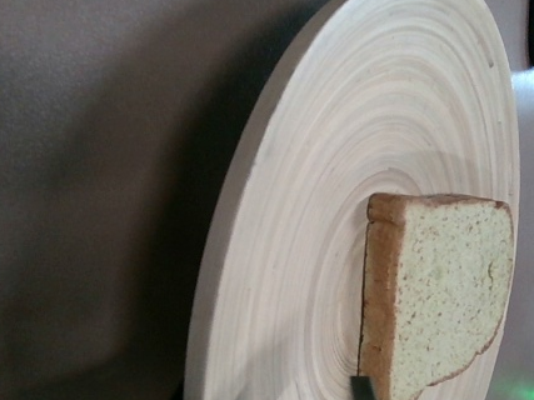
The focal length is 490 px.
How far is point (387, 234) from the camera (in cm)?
23.5
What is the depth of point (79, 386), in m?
0.142
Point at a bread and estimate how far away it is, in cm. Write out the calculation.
Position in the image: (438, 250)
Edges: (432, 384), (442, 195)
Apparent size = √((442 − 432)² + (384 − 195)²) = 189 px
Physical size ≈ 10.9 cm
Depth = focal length × physical size ÷ apparent size = 490 × 10.9 ÷ 189 = 28.3 cm
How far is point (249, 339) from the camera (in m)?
0.158
